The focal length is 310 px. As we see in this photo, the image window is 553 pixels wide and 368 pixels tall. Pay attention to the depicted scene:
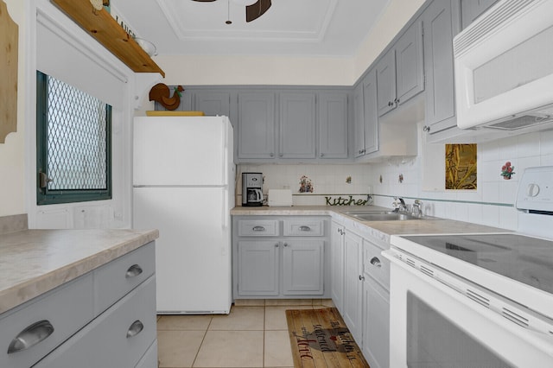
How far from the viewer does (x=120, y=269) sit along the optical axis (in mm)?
1047

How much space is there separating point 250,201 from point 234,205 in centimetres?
20

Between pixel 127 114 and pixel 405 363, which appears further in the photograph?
pixel 127 114

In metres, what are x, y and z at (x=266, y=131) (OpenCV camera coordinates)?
(-0.11, -0.55, 3.25)

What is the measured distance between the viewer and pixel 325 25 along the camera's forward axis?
110 inches

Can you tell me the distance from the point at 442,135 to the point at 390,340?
1030 mm

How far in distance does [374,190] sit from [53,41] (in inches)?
119

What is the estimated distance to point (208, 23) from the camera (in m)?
2.80

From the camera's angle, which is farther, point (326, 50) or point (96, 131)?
point (326, 50)

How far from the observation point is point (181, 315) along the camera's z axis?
2.69 meters

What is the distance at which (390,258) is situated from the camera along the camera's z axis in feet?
4.23

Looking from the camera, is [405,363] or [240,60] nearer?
[405,363]

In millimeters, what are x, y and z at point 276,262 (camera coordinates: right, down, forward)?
(4, 744, 2918)

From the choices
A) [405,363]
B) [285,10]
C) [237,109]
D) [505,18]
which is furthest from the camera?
[237,109]

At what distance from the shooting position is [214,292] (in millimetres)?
2666

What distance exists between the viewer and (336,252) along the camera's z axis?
104 inches

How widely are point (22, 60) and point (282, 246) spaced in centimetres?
227

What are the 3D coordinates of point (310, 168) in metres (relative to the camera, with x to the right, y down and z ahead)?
(0.39, -0.18, 3.52)

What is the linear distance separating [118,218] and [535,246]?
2625 millimetres

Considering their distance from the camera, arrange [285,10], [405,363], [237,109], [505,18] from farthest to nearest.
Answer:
1. [237,109]
2. [285,10]
3. [405,363]
4. [505,18]

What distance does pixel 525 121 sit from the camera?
1101 millimetres

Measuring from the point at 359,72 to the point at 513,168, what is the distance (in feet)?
6.89

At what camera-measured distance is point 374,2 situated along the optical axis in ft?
8.09
